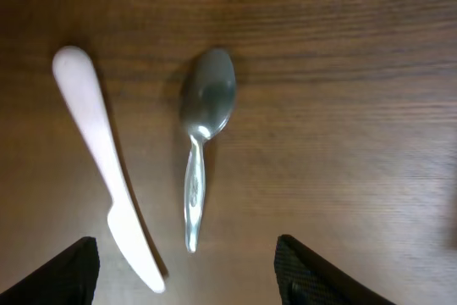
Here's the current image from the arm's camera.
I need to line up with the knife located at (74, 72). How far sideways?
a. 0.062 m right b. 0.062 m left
b. 0.062 m left

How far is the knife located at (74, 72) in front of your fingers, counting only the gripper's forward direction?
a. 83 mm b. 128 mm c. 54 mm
a. 83 mm

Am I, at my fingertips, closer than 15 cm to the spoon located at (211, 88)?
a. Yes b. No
a. Yes

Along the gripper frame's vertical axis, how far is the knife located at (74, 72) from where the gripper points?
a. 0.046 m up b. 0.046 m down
a. 0.046 m up

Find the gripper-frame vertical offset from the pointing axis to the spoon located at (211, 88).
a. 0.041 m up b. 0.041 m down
a. 0.041 m up

